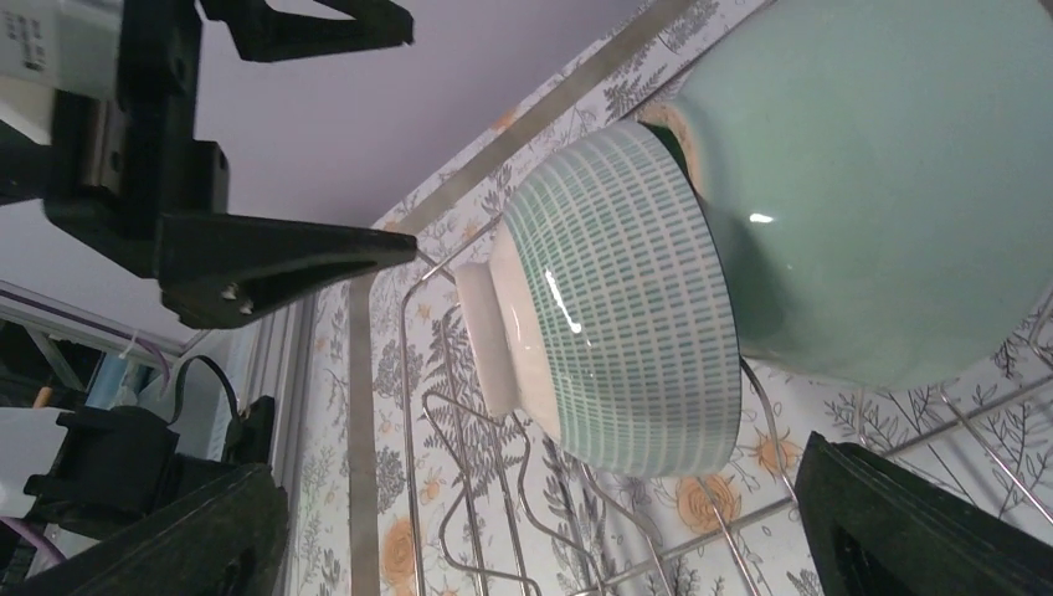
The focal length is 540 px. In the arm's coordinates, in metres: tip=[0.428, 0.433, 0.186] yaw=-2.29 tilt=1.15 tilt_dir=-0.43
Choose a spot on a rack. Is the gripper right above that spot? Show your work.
Rack: at (470, 410)
Where the gripper would land: below the picture
Error right in the picture ≈ -0.170 m
Error up in the picture ≈ 0.121 m
Picture right, in the arm's axes = (cos(yaw), sin(yaw)) = (cos(-2.29), sin(-2.29)) = (-0.659, -0.752)
Picture up, in the arm's axes = (-sin(yaw), cos(yaw)) = (0.752, -0.659)
Move = error right * picture right + error up * picture up = -0.170 * (-0.659, -0.752) + 0.121 * (0.752, -0.659) = (0.203, 0.048) m
Target = tip + move = (0.428, 0.433) + (0.203, 0.048) = (0.631, 0.481) m
Distance to move = sqrt(0.203^2 + 0.048^2) = 0.209 m
Lined up (within 0.02 m)? 0.209 >= 0.02, so no
